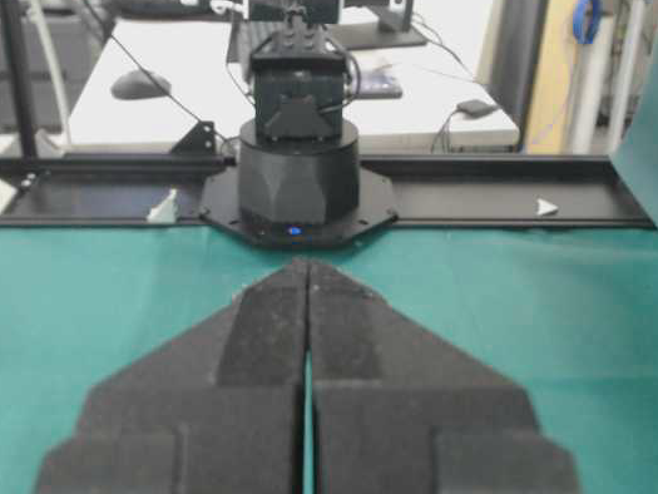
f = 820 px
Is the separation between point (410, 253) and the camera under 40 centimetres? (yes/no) no
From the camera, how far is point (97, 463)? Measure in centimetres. 7.9 centimetres
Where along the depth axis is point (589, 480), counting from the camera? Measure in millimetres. 533 millimetres
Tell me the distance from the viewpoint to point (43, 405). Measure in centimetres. 57.7 centimetres
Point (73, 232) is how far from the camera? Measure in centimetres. 81.1 centimetres
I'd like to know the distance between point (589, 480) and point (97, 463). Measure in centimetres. 51.0 centimetres
